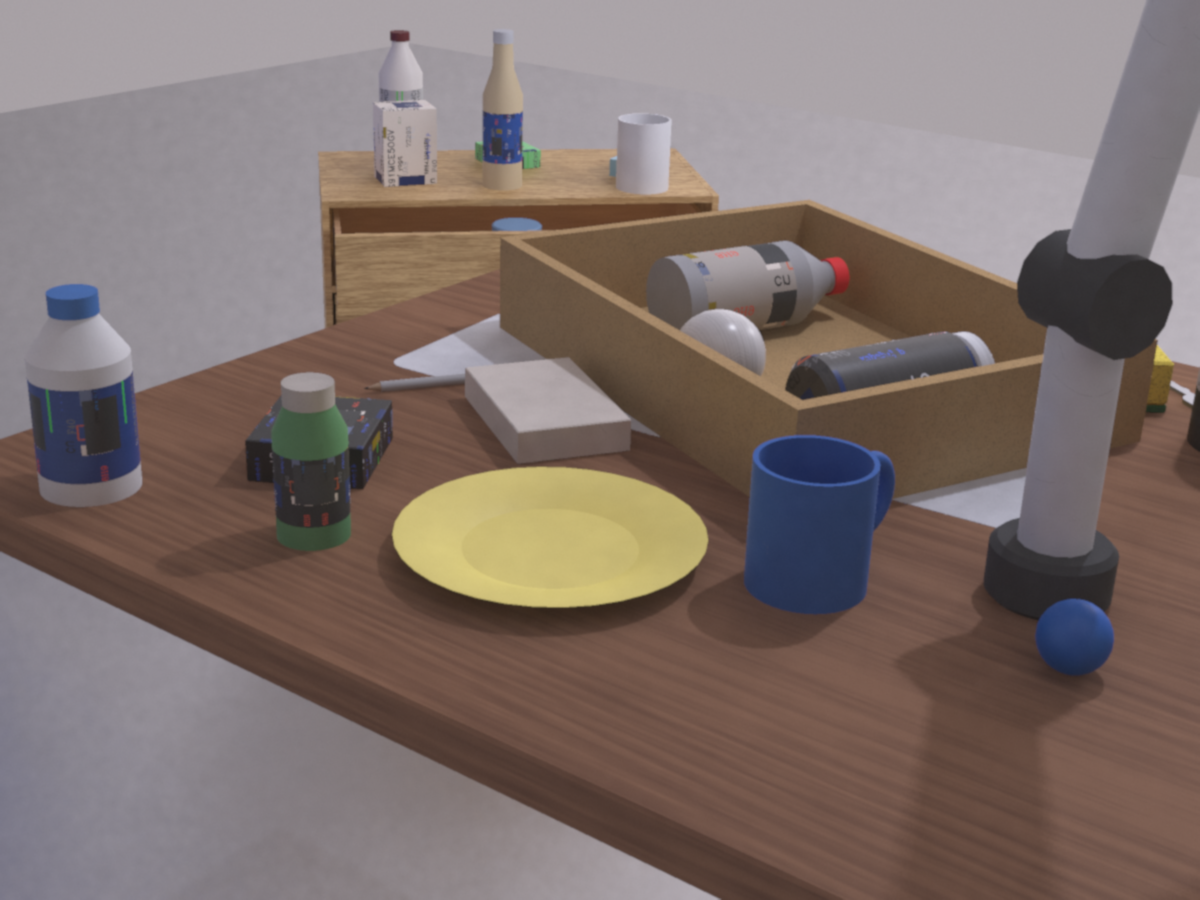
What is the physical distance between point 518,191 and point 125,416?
1530 millimetres

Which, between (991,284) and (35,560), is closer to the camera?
(35,560)

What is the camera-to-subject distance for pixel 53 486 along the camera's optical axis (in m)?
0.999

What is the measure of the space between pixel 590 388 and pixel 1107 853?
53.1 centimetres

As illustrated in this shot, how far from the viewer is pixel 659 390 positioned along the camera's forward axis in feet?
3.673

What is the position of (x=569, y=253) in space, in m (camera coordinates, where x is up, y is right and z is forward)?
(0.158, -0.024, 1.321)

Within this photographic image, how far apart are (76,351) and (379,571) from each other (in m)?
0.225

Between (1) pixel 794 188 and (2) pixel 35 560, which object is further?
(1) pixel 794 188

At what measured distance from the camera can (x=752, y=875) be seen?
0.706 meters

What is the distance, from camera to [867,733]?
797 mm

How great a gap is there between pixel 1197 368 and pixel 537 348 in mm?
517

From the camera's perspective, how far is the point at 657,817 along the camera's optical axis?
732mm

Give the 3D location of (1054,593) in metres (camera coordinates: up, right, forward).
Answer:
(-0.078, 0.247, 0.894)

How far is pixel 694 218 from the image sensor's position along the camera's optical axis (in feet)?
4.490

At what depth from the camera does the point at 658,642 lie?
872mm

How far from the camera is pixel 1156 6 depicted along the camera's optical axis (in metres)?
0.809
